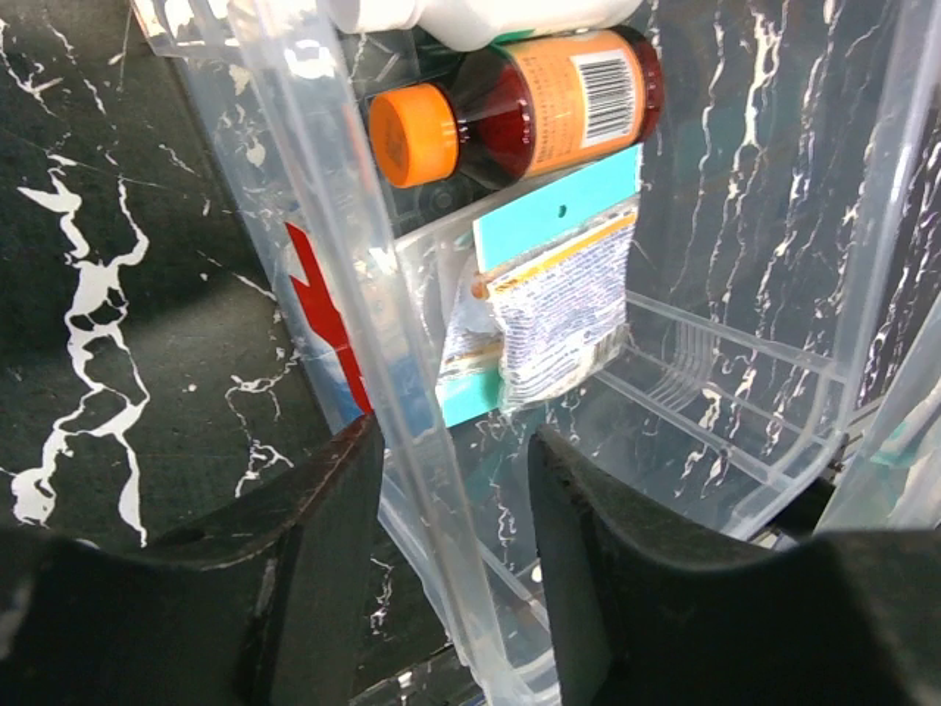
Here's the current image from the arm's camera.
Would the gripper have to move left or right to meet the orange cap?
1: right 2: left
Answer: 2: left
Along the gripper's pointing direction, would the orange cap lie beyond a 3 centimeters advance?
1: Yes 2: No
Answer: 1: Yes
What's the straight-line gap from fingertip to the white bottle?
1: 11.1 centimeters 2: 7.3 centimeters
Answer: 1: 11.1 centimeters
